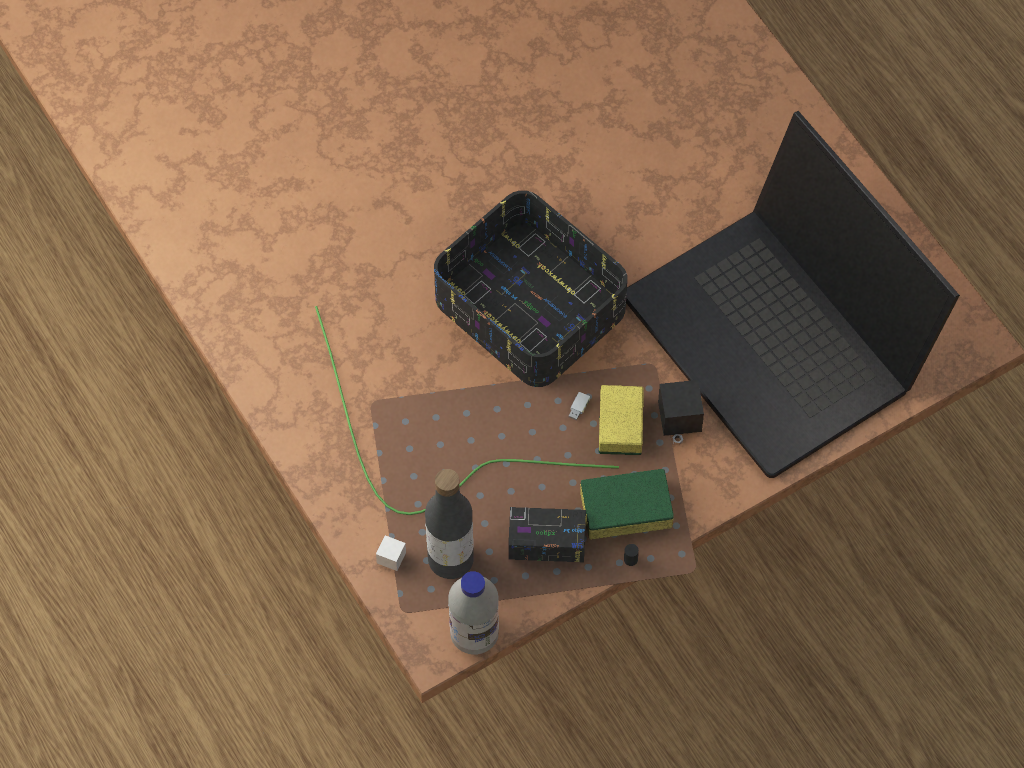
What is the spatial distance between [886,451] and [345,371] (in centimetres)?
109.1

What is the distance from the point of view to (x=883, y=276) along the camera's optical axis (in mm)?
3888

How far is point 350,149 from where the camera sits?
4.142 meters

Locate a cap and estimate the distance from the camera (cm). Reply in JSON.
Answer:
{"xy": [631, 554], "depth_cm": 381.1}

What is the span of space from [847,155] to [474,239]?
1.816 feet

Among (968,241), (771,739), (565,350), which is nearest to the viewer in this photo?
(565,350)

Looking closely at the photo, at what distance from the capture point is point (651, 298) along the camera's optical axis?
4.013 metres

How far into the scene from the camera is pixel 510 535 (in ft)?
12.493

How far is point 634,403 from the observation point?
3.912 metres

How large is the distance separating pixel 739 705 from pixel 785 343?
0.738 metres

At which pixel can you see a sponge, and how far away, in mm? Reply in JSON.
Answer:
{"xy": [626, 503], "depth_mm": 3841}

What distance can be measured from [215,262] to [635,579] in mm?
745

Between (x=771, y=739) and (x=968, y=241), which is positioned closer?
(x=771, y=739)

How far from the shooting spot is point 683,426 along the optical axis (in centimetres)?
390.9

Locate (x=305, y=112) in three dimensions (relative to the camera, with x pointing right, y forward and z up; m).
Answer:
(-0.293, 4.172, 0.385)

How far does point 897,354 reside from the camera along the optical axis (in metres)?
3.929

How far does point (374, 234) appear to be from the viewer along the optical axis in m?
4.076

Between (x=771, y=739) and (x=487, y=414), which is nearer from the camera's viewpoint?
(x=487, y=414)

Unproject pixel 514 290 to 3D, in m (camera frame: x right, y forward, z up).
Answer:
(0.003, 4.029, 0.128)
